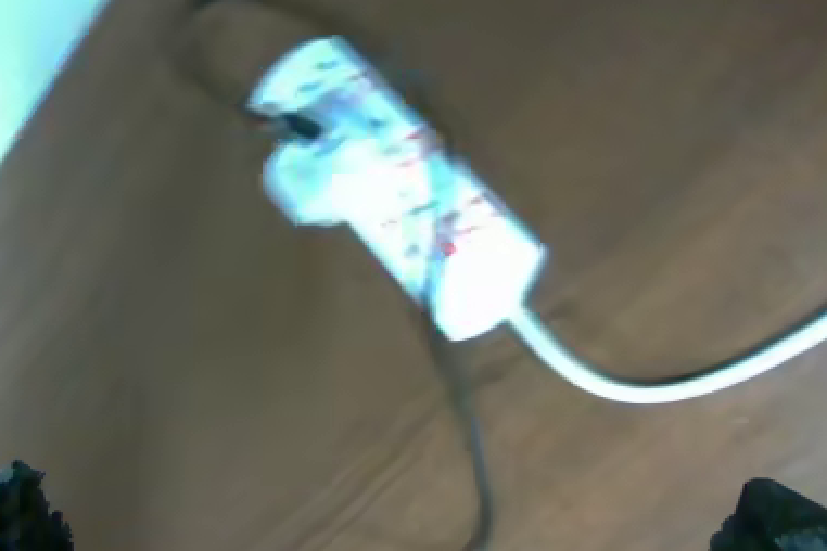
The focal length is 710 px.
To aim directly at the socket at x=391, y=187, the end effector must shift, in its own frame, down.
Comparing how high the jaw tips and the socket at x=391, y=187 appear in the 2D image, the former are lower.
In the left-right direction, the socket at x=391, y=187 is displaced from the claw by 4 millimetres to the left.
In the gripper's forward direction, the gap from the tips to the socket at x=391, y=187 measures 307 millimetres.
